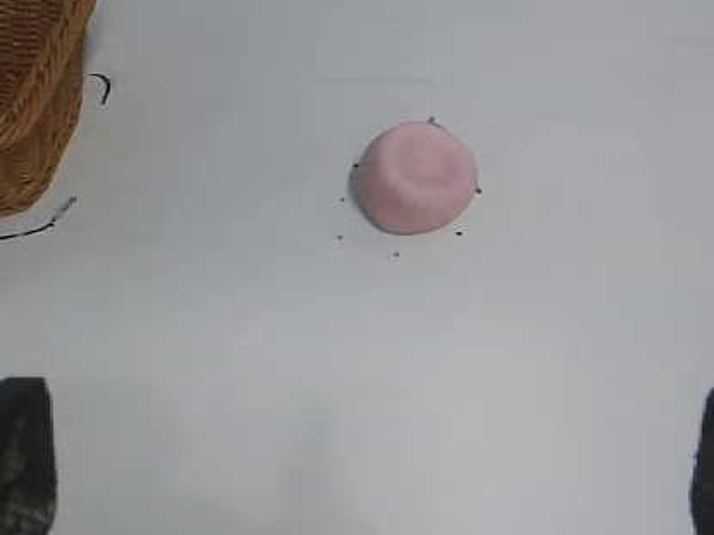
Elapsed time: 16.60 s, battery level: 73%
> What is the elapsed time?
The elapsed time is 16.60 s.
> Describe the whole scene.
A rounded pink object sits on a plain white surface, with several small dark marks around it. Part of a brown wicker basket is at the upper left, with dark curved marks near it. Dark shapes, probably the gripper's fingers, show at the lower left and right edges.
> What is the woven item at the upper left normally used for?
It is normally used for holding or carrying things.
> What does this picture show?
It shows a rounded pink object on a white surface, with part of a wicker basket at the upper left.
> Report the depth value at the point at column 415, row 179. [mm]
around 463 mm
